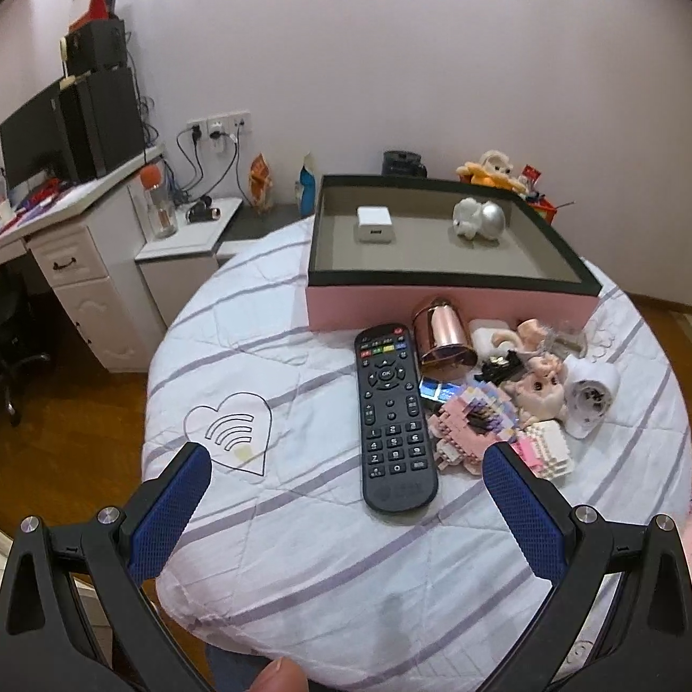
Query: How wide is the white charger where the fingers would close on it, in cm? Reply in plain English.
Result: 4.1 cm, roughly.
Query: From where this photo was taken, how far away is the black remote, in cm? Reply in plain English.
Result: The camera is 20.5 cm from the black remote.
Query: In this picture, how far from the camera is the white charger, in cm? Reply in plain English.
Result: Roughly 35.6 cm.
Query: Which lies at a shorter distance from the camera: the copper cup or the white-and-silver figurine? Reply in plain English.
Result: Looks like the copper cup.
